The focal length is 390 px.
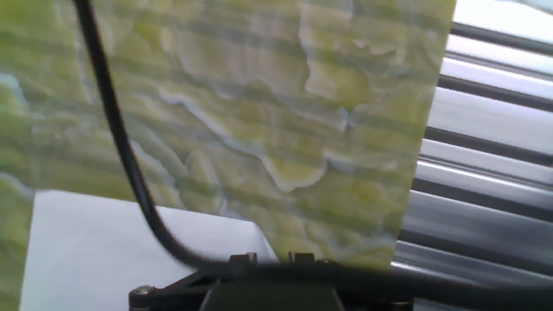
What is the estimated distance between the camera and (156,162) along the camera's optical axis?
11.85 inches

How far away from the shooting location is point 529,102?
292mm

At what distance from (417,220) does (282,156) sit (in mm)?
114

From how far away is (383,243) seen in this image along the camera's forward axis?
11.75 inches

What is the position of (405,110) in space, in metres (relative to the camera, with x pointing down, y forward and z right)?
(-0.031, 0.294, 0.095)

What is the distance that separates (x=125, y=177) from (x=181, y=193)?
45mm

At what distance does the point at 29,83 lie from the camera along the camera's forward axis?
302mm

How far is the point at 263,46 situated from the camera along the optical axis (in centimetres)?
29.6

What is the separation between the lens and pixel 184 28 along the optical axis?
0.976 feet

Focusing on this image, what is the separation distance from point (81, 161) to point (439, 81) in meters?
0.279

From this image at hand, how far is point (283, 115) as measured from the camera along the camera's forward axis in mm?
297

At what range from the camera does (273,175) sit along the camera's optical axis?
0.299 metres

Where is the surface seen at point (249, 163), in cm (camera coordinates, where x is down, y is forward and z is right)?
(0.9, 29.9, -2.3)

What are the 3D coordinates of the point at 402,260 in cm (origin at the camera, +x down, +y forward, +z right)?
(8.3, 29.9, 9.4)

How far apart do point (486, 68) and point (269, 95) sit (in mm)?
163

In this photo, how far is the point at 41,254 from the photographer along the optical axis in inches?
11.96

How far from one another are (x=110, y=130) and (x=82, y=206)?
0.205 ft

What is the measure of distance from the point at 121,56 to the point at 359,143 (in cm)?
19.4
